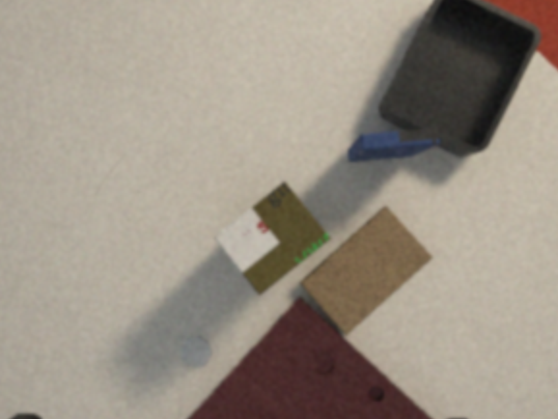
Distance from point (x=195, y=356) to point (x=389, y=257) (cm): 12.9
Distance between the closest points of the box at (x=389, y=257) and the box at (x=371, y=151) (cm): 2.8
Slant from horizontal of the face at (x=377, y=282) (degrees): 0
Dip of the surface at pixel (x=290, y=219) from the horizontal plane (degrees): 0
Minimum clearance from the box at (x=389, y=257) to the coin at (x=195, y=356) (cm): 6.6
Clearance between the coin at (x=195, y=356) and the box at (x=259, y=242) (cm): 5.3
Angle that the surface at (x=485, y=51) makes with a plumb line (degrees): 90
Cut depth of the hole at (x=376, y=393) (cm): 0.6
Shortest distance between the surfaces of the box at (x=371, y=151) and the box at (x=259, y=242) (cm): 4.1
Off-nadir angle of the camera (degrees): 1
